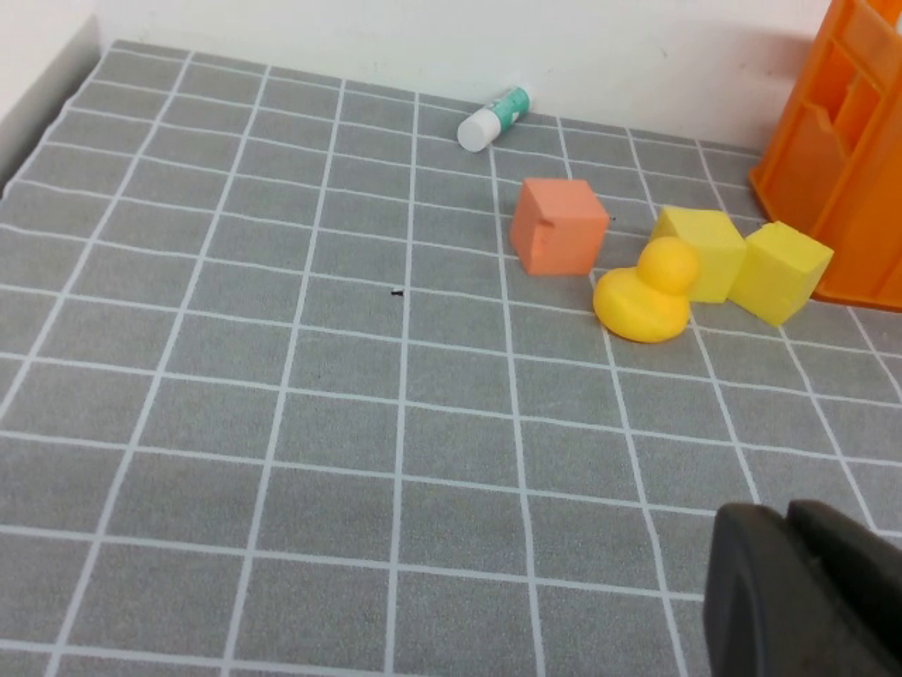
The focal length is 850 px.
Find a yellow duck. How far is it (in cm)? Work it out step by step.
Pixel: (640, 302)
Edge pixels: (609, 327), (698, 264)
Size in the image = √((698 − 609)² + (327 − 264)²) = 109 px
True size ≈ 5.4 cm
Distance = focal length × true size ÷ size in the image = 850 × 5.4 ÷ 109 = 42.1 cm
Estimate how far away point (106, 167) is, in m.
0.459
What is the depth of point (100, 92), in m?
0.517
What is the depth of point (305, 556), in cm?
30.1
